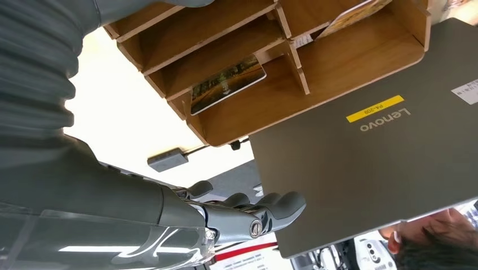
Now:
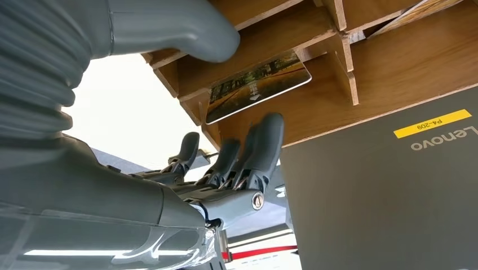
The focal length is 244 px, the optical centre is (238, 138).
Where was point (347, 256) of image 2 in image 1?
[314, 224]
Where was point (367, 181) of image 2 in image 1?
[327, 161]
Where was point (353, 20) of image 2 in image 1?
[296, 30]
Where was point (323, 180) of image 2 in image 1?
[291, 164]
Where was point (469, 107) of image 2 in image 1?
[401, 93]
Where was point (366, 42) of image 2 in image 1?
[314, 43]
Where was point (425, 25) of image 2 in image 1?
[356, 28]
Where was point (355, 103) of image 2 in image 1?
[307, 92]
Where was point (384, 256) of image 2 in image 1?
[343, 219]
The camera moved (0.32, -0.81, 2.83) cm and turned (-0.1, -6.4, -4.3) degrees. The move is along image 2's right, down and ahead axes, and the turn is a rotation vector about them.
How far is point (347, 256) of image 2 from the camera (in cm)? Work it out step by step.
In image 1: (314, 224)
Lens distortion: small
Corrected for the turn = (314, 224) rotated by (0.1, 6.4, 4.3) degrees = (338, 234)
Shift in y = 234 - 256 = -22 px
Pixels from centre = 234 - 138 = 96 px
Depth = (focal length × move down - pixels from centre × move ahead) / shift = (244 × (-0.81) - 96 × 2.83) / (-22) = (-197.64 - 271.68) / (-22) = -469.32 / (-22) = 21.3 cm
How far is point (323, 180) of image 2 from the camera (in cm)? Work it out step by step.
In image 1: (291, 164)
Lens distortion: small
Corrected for the turn = (291, 164) rotated by (0.1, 6.4, 4.3) degrees = (318, 169)
Shift in y = 169 - 180 = -11 px
Pixels from centre = 169 - 138 = 31 px
Depth = (focal length × move down - pixels from centre × move ahead) / shift = (244 × (-0.81) - 31 × 2.83) / (-11) = (-197.64 - 87.73) / (-11) = -285.37 / (-11) = 25.9 cm
